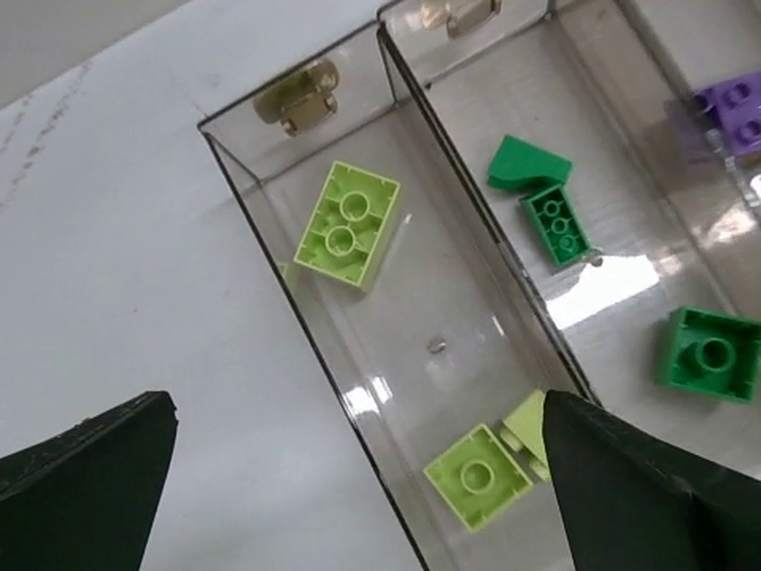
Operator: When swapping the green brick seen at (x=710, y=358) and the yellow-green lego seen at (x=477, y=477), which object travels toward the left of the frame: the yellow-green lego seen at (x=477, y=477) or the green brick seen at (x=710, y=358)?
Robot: The green brick.
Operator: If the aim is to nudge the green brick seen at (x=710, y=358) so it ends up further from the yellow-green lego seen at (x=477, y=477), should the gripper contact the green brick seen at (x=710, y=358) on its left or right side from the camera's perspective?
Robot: Left.
